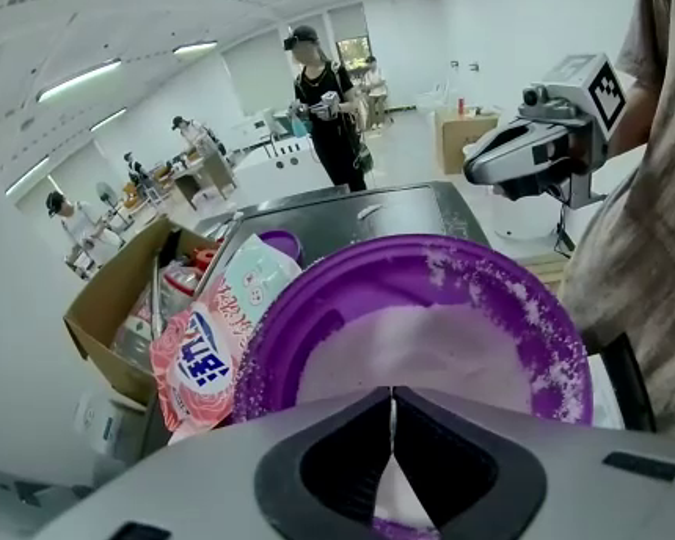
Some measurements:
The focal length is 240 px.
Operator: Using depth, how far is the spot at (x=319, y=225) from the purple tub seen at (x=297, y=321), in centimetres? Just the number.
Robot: 35.0
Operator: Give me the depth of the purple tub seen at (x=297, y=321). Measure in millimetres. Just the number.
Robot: 146
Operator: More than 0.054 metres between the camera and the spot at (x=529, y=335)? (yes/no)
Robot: Yes
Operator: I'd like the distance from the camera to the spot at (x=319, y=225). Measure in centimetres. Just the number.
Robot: 47.4
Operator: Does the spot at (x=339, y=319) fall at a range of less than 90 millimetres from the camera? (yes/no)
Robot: No
